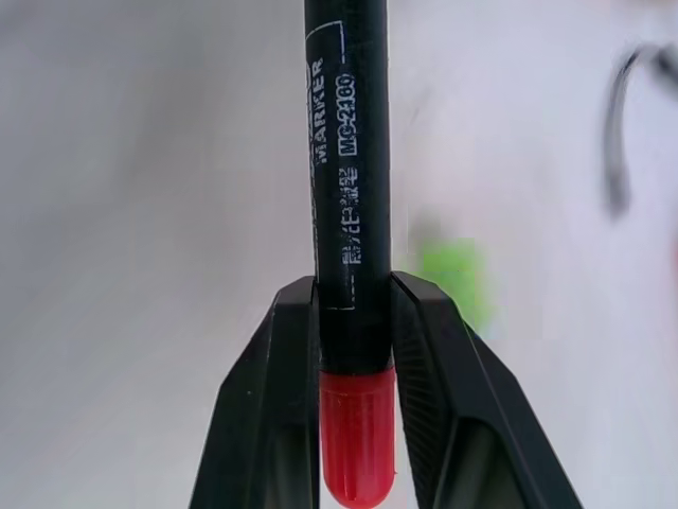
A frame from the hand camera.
[request] What's the spatial distance between the spot at (x=462, y=337) and the spot at (x=391, y=346)? (in mm) Return JSON.
[reply] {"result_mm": 29}
[request] is the spot at (x=333, y=41) closer than 150 mm to the camera
Return JSON.
[reply] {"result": true}
[request] At what distance from the camera does the spot at (x=391, y=346) appear? (in mm) Return JSON.
[reply] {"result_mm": 95}
